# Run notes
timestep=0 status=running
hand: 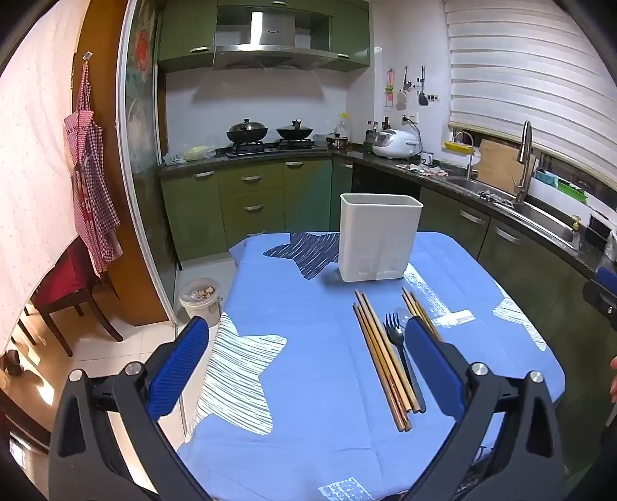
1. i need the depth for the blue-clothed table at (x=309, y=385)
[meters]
About 0.26 m
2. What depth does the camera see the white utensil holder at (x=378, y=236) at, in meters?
About 0.40 m
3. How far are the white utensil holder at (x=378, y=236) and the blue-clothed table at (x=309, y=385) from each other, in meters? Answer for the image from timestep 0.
About 0.27 m
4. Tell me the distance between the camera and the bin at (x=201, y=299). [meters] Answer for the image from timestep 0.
About 1.23 m
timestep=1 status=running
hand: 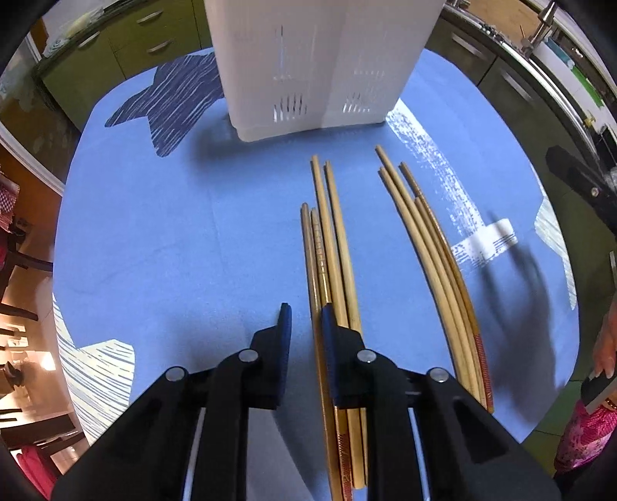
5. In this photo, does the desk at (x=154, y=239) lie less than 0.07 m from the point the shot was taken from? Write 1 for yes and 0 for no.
0
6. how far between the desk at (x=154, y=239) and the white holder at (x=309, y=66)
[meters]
About 0.15 m
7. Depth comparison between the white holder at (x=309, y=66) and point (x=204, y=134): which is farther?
Point (x=204, y=134)
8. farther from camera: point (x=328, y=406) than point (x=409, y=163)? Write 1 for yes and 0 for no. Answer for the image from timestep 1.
0
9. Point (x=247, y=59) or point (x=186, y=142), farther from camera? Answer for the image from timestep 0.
Point (x=186, y=142)
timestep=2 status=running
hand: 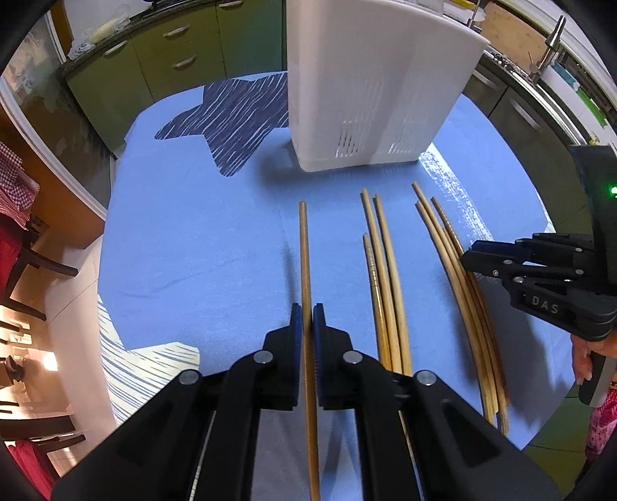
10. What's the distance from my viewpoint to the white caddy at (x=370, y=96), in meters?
About 0.13 m
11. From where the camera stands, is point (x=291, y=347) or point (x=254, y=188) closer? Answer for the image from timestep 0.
Point (x=291, y=347)
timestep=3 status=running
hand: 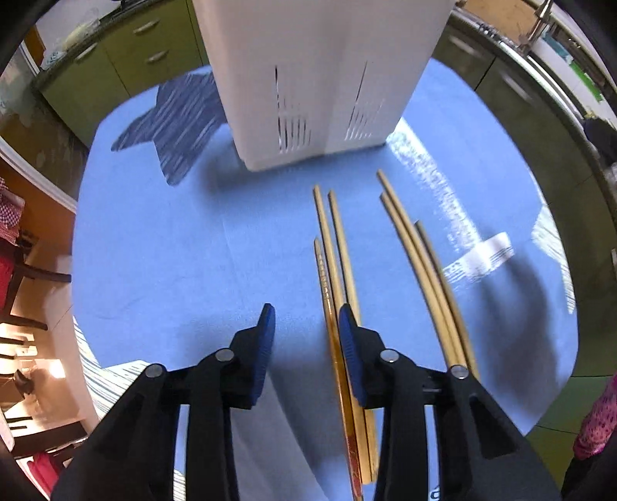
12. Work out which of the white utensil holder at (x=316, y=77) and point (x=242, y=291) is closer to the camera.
The white utensil holder at (x=316, y=77)
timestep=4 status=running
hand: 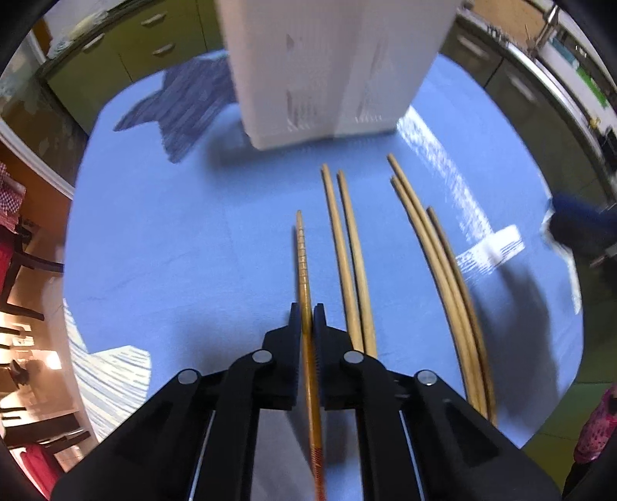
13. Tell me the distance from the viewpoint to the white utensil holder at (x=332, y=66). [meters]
About 0.11 m
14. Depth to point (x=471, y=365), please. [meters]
About 0.13 m
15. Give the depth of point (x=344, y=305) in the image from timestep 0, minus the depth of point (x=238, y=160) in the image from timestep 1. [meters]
0.23 m
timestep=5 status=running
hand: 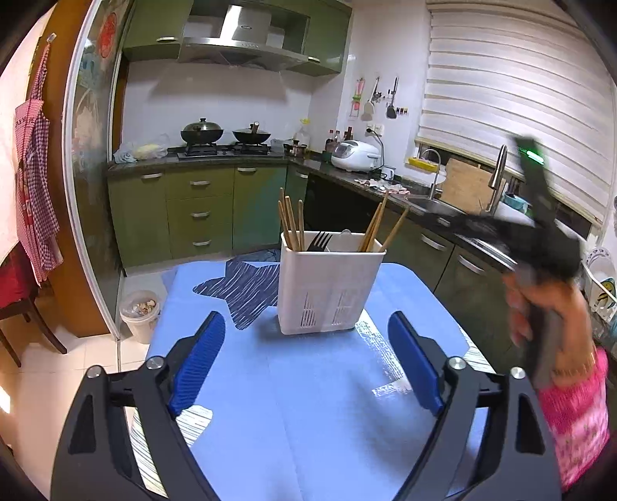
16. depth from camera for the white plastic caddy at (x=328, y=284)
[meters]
About 0.33 m
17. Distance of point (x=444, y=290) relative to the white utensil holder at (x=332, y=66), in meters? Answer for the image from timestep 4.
About 0.16 m
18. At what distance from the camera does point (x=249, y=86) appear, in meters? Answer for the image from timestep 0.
About 1.66 m
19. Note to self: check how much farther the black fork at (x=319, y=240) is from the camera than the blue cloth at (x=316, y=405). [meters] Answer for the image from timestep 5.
About 0.09 m
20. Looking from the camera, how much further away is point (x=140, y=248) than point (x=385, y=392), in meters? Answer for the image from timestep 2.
About 0.11 m
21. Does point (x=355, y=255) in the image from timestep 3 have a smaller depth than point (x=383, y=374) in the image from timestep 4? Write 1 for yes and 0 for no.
0
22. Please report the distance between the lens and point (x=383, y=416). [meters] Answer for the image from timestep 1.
About 0.05 m
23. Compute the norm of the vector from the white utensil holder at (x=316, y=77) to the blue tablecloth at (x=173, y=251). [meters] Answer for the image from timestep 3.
About 0.16 m
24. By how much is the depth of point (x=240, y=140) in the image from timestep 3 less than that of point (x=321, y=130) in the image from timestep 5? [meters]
1.82 m
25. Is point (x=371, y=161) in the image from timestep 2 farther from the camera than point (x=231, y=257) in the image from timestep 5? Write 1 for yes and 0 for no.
0
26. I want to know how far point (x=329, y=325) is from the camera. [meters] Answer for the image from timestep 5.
About 0.38 m
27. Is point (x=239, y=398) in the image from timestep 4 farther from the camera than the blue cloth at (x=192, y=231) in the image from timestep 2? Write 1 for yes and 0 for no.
0
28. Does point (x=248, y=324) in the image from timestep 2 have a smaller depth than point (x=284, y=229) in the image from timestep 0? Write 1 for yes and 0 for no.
1
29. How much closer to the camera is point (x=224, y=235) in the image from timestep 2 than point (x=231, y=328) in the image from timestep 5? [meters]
0.18 m
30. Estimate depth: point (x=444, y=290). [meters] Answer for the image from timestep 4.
About 0.15 m
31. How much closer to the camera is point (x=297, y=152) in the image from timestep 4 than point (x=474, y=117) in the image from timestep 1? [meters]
0.04 m
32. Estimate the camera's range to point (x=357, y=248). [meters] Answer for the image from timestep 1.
About 0.15 m
